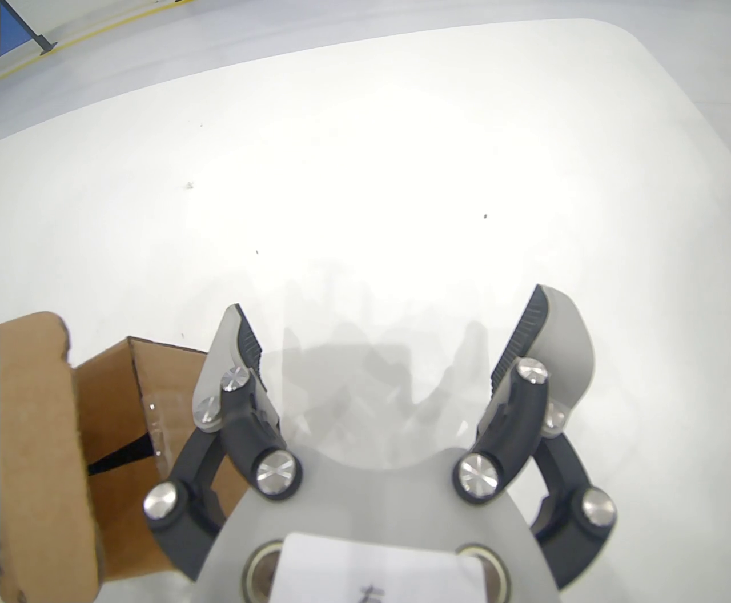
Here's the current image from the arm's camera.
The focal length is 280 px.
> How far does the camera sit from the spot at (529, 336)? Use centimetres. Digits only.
9
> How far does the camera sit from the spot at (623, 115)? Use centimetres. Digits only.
22
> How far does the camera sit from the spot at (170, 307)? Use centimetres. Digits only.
20
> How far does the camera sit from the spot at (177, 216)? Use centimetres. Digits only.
23
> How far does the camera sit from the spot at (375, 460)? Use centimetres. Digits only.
15
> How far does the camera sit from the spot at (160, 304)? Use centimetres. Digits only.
20
